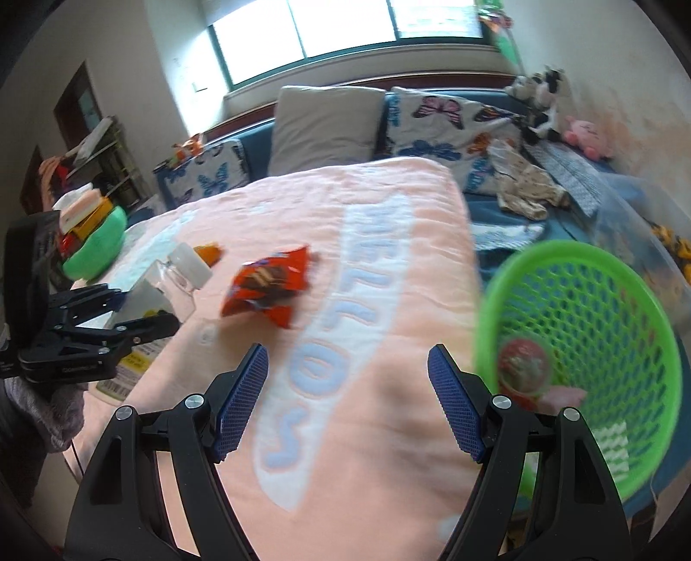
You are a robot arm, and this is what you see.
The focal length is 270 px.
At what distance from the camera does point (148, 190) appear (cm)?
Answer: 154.8 centimetres
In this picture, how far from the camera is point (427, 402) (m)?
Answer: 0.169 metres
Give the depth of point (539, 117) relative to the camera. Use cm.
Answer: 76.3 centimetres
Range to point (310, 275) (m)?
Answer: 0.298 metres
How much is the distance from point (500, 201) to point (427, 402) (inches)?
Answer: 33.4 inches
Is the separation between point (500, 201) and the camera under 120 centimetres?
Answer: yep
